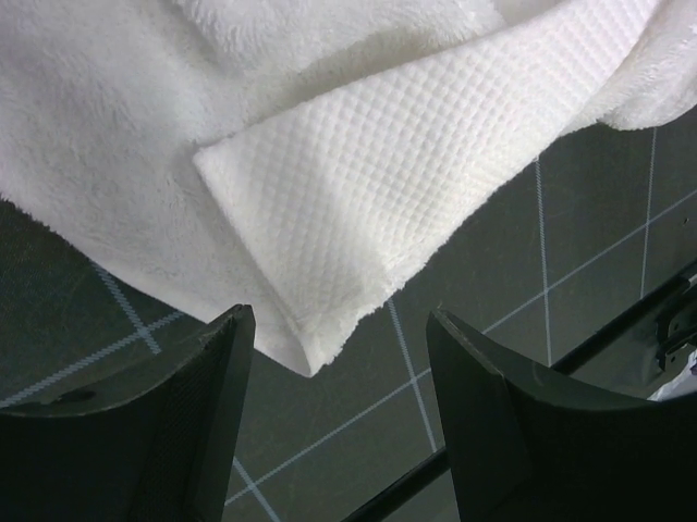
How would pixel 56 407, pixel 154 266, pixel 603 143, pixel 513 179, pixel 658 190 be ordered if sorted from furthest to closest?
pixel 658 190 → pixel 603 143 → pixel 513 179 → pixel 154 266 → pixel 56 407

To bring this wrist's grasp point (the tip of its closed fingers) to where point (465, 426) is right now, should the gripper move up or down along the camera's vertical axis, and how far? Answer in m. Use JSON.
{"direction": "down", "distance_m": 0.022}

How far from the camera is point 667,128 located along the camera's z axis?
27.9 centimetres

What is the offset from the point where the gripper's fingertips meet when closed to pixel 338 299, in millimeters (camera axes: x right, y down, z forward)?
(-1, -4, 18)

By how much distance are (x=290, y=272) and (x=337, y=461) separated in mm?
141

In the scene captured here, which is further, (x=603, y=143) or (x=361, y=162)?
(x=603, y=143)

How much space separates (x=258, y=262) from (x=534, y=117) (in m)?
0.11

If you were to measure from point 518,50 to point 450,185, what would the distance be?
49 mm

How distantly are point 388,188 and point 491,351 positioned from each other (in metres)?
0.07

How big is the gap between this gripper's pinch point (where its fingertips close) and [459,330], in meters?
0.05

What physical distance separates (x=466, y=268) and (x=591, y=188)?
0.339ft

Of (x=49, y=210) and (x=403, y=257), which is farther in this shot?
(x=403, y=257)

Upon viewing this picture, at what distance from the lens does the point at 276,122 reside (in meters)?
0.13

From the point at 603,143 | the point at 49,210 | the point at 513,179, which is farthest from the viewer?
the point at 603,143

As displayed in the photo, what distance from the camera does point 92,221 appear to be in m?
0.14

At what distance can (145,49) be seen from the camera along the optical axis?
0.11m

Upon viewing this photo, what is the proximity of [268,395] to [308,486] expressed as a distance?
74mm

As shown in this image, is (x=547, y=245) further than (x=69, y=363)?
Yes

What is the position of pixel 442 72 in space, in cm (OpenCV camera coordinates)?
(3.0, -6.1, 13.5)

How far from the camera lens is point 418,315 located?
0.23 m

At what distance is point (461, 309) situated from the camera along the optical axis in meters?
0.25

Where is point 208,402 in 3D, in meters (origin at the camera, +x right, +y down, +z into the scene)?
(-0.033, 0.033, 0.100)

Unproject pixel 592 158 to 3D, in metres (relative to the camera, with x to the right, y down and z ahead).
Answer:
(0.147, -0.063, 0.255)

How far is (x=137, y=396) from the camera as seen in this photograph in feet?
0.24

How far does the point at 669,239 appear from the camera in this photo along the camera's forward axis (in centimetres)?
33.2

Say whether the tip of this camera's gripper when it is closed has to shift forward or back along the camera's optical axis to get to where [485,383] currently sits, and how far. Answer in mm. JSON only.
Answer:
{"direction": "back", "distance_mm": 59}

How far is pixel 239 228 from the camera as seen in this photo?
147 mm
